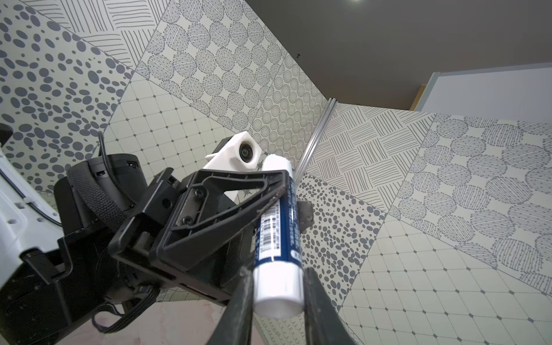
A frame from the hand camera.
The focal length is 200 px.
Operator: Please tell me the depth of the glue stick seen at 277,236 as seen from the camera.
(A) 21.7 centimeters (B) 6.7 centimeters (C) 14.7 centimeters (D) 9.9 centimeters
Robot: D
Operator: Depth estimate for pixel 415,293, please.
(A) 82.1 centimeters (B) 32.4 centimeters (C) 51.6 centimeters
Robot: C
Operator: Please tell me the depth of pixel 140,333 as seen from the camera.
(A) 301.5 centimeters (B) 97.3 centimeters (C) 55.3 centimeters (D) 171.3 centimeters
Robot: C
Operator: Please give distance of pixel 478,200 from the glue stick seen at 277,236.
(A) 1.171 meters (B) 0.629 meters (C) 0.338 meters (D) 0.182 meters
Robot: B
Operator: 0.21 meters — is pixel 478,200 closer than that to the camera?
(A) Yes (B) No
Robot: B
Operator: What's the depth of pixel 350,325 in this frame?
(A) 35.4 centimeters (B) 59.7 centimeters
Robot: B
